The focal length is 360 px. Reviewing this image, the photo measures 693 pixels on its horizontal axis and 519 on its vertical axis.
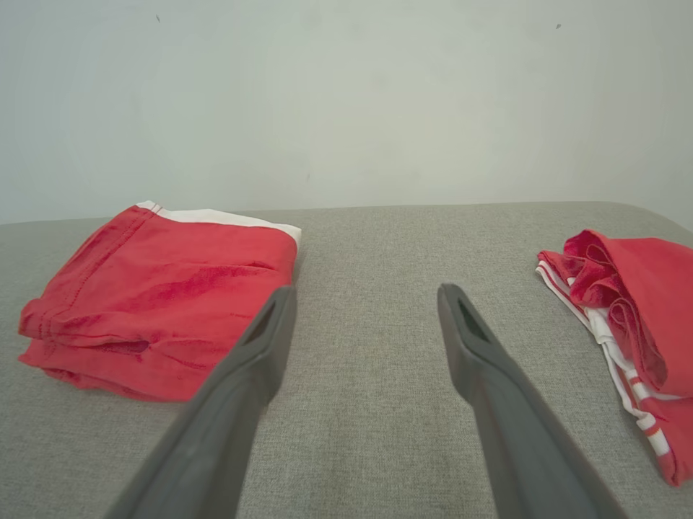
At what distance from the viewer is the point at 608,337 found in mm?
210

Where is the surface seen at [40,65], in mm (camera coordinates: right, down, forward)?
(-487, -309, 611)

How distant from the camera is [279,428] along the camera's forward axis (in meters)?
0.197

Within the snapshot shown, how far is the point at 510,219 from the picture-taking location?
39.5cm

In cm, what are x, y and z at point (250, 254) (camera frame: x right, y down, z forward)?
(-7.3, -0.3, 28.0)

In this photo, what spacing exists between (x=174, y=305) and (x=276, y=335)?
0.173 m

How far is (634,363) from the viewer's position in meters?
0.181

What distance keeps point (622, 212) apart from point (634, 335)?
328 millimetres

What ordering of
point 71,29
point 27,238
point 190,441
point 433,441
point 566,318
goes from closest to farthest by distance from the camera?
point 190,441, point 433,441, point 566,318, point 27,238, point 71,29

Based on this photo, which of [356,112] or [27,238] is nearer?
[27,238]

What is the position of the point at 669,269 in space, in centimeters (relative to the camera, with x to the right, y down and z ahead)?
(21.9, 0.6, 21.9)

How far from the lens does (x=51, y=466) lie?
0.197 meters

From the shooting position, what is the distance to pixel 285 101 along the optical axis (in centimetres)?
58.9

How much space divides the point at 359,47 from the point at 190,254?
16.69 inches

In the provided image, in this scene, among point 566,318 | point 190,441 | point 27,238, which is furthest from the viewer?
point 27,238

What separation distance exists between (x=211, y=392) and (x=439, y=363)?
17.6 centimetres

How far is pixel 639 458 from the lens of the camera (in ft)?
0.516

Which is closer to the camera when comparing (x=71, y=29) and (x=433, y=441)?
(x=433, y=441)

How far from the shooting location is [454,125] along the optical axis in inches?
22.42

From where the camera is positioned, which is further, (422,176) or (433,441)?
(422,176)

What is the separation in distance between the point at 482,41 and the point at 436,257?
0.381 m

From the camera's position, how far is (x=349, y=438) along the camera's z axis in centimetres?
18.8

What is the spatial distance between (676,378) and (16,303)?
486 mm
